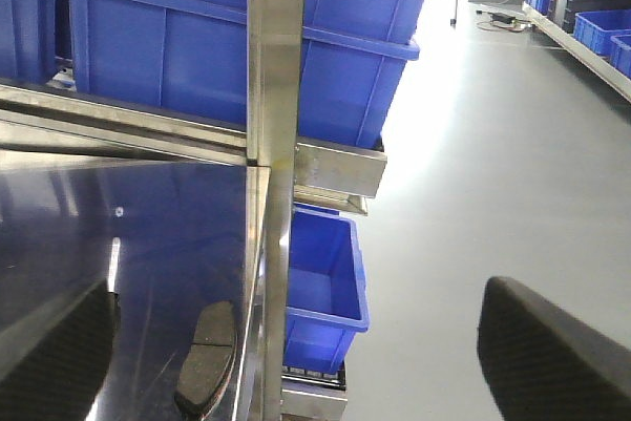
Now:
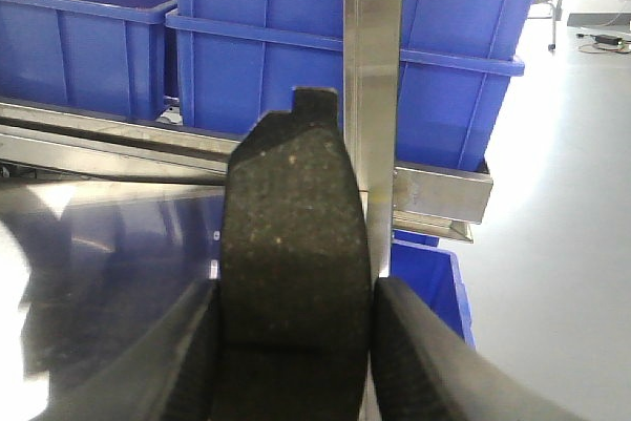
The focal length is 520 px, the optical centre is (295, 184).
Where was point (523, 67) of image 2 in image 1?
[418, 51]
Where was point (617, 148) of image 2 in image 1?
[504, 122]
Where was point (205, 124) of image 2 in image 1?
[101, 90]
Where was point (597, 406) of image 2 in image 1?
[474, 357]
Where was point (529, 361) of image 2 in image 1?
[417, 318]
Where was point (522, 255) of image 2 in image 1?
[416, 221]
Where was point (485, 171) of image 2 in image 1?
[380, 149]
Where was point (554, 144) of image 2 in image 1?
[450, 116]
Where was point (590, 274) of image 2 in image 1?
[474, 238]
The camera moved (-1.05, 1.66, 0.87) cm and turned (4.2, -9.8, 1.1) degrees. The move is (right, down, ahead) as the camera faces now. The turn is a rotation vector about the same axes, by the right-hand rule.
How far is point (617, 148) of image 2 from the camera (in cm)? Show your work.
Match in image 1: (504, 122)
Lens distortion: small
With the camera's turn undone = (504, 122) rotated by (-4.2, 9.8, -1.1) degrees = (613, 151)
Disparity in x = 613 - 617 = -4 px, too small to triangulate
Depth: about 275.6 cm
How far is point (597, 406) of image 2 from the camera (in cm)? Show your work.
Match in image 1: (474, 357)
Lens distortion: small
With the camera's turn undone = (474, 357) rotated by (-4.2, 9.8, -1.1) degrees = (592, 412)
Disparity in y = 412 - 406 = 6 px, too small to triangulate
Depth: about 138.1 cm
